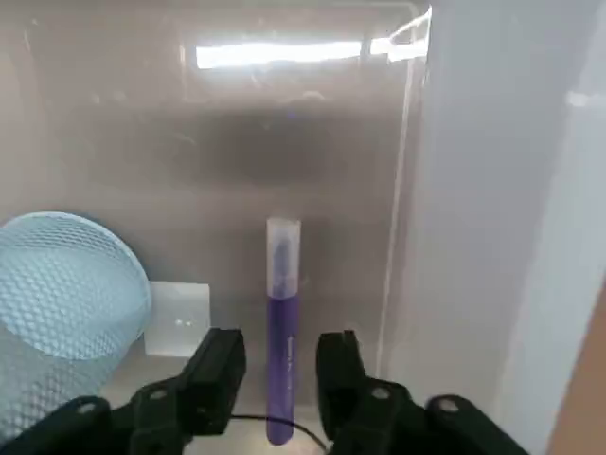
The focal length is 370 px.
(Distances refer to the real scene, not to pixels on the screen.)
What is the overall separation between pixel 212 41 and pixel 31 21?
71 millimetres

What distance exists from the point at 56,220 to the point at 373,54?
0.16 meters

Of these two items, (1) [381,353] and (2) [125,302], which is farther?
(1) [381,353]

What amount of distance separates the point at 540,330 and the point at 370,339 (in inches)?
3.67

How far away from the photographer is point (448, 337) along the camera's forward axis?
19.9 cm

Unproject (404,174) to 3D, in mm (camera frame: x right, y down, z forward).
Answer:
(45, -26, 167)

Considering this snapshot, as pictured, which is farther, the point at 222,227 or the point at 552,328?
the point at 552,328

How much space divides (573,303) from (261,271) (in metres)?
0.17

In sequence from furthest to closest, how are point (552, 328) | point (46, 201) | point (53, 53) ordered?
point (552, 328)
point (46, 201)
point (53, 53)

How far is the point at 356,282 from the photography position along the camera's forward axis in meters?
0.19

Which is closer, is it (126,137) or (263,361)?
(126,137)

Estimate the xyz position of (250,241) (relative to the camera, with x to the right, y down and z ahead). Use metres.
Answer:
(-0.027, 0.005, 0.177)

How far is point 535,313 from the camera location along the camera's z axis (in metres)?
0.20

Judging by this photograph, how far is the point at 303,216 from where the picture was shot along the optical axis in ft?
0.57

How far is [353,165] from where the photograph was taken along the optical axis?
16.5cm

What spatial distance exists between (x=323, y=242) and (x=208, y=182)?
0.06m

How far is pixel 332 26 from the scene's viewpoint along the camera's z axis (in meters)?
0.15

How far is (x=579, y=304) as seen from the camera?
0.635ft

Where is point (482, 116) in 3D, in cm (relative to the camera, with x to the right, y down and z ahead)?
(7.7, -5.1, 16.0)

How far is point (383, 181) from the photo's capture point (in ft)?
0.55

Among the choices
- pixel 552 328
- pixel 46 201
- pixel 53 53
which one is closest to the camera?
pixel 53 53

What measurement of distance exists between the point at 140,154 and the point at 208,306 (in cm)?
8.1

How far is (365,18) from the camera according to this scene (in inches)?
5.73
